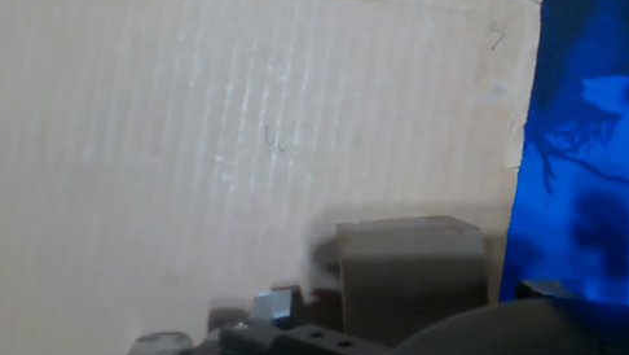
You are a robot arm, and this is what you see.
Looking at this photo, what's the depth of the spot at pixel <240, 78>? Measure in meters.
0.248 meters
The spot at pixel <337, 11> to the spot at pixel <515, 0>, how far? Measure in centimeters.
7.6 centimeters
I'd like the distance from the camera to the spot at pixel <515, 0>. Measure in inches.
9.8 inches
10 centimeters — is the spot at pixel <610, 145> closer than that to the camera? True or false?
False
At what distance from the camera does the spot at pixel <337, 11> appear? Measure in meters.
0.248 meters
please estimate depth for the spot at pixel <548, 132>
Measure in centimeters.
25.4 centimeters
